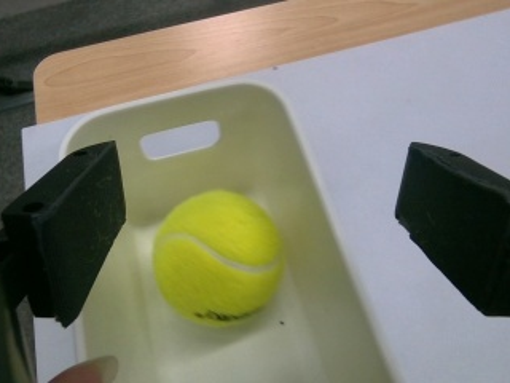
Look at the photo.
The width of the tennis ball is 6.6 cm.
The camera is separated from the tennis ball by 16.4 cm.
